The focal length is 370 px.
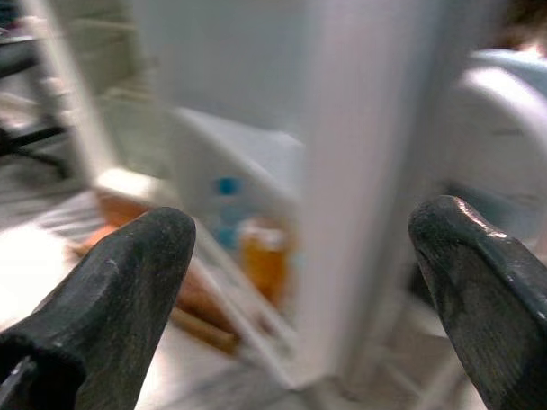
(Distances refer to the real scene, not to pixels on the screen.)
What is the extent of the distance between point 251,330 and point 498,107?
468mm

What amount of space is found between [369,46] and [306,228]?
0.510 ft

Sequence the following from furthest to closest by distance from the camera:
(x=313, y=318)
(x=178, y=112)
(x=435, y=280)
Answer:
(x=178, y=112), (x=313, y=318), (x=435, y=280)

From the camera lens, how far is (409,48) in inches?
8.65

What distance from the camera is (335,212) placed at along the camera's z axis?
29.3 cm

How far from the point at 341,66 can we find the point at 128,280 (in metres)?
0.19

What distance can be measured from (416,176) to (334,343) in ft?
0.82

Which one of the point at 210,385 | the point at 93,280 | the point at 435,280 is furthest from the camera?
the point at 210,385

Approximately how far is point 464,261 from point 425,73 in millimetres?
191

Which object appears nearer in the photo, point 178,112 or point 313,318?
point 313,318

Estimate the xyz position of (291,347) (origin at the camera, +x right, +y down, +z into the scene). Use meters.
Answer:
(0.024, 0.193, 0.489)

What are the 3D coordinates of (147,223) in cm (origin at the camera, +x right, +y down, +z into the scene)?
(-2.9, 0.4, 8.2)

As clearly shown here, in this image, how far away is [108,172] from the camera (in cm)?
99.4

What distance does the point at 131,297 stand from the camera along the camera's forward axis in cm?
6.8

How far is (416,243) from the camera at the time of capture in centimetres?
9.5

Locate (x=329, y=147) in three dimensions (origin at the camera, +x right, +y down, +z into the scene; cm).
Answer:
(3.9, -4.1, 25.3)

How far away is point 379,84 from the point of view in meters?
0.23

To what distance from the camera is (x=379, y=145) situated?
0.26 metres

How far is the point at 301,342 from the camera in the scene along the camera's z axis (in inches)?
17.75

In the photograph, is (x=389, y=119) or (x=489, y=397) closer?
(x=489, y=397)

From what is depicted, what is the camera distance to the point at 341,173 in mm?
268

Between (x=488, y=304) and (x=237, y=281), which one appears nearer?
(x=488, y=304)
